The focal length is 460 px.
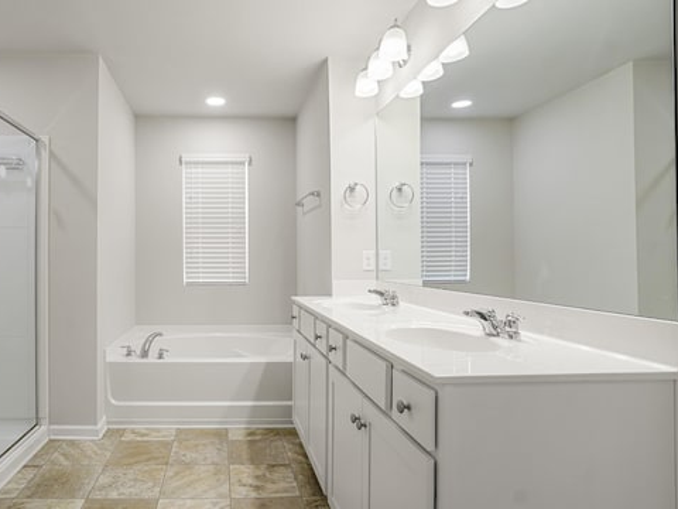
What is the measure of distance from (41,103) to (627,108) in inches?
122

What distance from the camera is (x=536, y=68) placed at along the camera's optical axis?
162 cm

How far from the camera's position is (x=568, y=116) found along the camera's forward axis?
1450 mm

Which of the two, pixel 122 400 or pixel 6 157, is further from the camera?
pixel 122 400

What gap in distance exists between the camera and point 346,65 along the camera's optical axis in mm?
3028

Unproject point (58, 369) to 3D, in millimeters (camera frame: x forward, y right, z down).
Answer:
(2763, -1774, 729)

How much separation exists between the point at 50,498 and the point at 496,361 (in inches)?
85.4

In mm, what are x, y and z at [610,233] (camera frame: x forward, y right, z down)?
(1304, 717, -54)

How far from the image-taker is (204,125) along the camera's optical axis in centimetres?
416

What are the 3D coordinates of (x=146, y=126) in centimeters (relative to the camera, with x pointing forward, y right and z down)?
(406, -176, -117)

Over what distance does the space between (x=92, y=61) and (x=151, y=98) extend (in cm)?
79

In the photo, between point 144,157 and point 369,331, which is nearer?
point 369,331

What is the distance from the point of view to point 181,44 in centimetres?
277

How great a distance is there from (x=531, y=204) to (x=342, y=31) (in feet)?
5.48

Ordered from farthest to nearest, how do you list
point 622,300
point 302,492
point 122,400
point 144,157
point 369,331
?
point 144,157
point 122,400
point 302,492
point 369,331
point 622,300

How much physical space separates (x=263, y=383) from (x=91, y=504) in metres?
1.27

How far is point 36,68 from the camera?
109 inches

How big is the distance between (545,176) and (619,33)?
44cm

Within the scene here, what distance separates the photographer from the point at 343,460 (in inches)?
67.5

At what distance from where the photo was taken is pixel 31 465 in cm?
238

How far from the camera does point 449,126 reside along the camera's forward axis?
2.07 m

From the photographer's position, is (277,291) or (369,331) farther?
(277,291)

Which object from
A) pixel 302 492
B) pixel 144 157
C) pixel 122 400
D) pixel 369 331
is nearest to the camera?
pixel 369 331
